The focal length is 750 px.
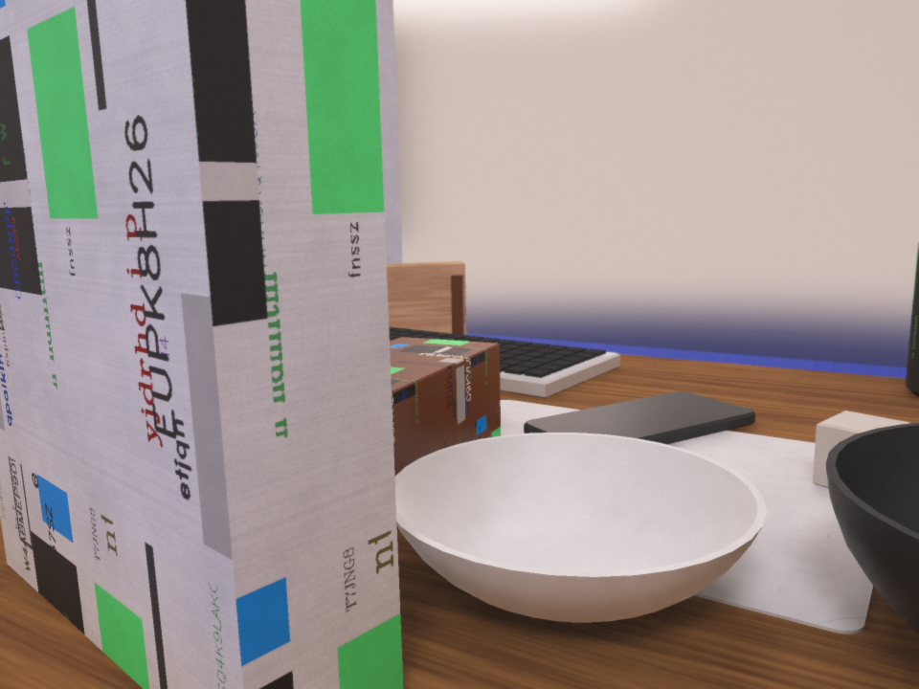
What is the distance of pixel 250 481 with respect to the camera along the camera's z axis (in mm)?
186

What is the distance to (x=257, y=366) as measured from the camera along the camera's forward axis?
184 mm

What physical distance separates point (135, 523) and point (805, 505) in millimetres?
302

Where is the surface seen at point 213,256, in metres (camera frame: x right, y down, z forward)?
(-0.056, -0.020, 0.172)

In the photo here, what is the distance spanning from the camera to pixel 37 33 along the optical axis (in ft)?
0.712

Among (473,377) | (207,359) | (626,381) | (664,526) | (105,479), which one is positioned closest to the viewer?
(207,359)

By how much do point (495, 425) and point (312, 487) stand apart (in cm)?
26.8

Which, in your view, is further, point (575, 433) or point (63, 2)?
point (575, 433)

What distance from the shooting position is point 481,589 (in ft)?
0.812

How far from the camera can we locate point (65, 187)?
22.0 centimetres

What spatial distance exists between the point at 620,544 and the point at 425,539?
0.106 meters

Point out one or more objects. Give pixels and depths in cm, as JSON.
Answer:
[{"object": "phone", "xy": [651, 418], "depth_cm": 48.8}]

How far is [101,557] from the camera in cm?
24.6

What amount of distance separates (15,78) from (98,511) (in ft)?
0.453

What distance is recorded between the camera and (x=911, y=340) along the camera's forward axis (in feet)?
1.832

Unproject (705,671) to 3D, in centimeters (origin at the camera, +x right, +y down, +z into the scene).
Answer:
(7.9, 10.5, 24.3)

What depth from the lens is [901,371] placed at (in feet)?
13.745

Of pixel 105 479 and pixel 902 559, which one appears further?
pixel 105 479
